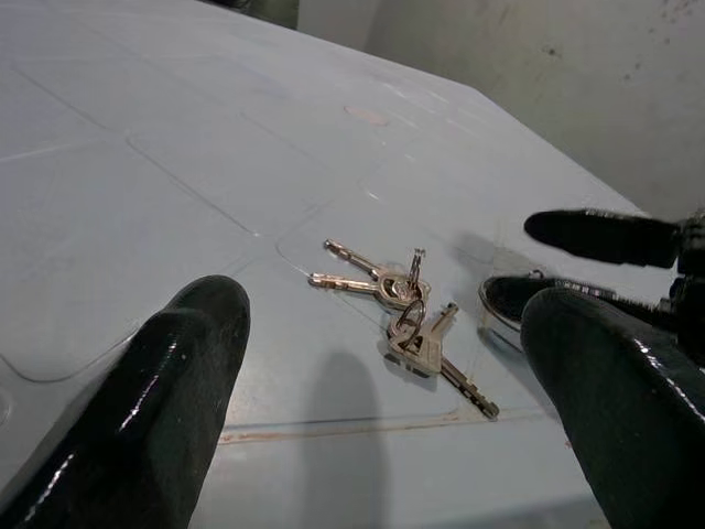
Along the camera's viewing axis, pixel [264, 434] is 13.6 centimetres out.
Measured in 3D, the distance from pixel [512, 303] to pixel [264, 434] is 15.0 centimetres.
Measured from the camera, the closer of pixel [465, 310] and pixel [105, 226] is pixel [105, 226].
